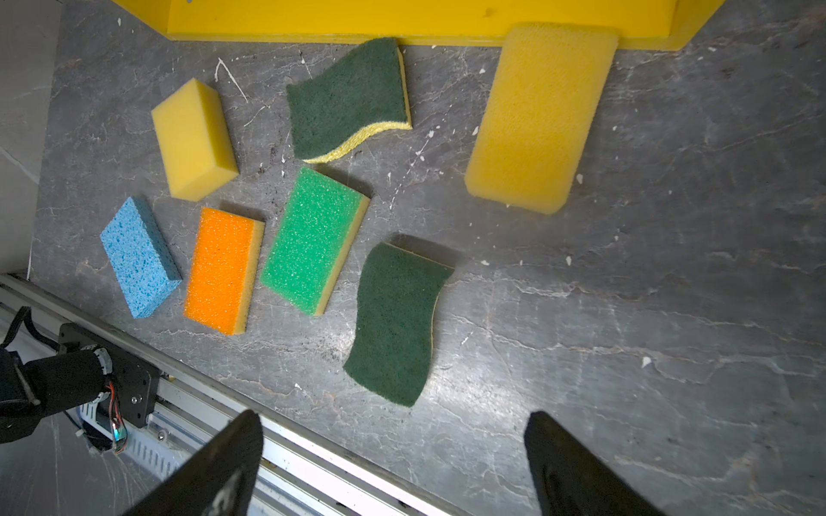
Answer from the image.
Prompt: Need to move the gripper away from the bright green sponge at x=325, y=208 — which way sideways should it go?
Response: right

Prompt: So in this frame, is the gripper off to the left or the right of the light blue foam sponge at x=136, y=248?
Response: right

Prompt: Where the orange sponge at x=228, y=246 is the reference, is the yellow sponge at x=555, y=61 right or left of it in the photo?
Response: right

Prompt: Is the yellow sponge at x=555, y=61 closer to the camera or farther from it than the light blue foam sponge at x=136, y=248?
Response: closer

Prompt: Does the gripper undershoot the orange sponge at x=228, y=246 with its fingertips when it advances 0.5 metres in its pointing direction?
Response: nope

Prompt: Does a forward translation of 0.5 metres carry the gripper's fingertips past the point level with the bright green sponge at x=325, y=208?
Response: yep

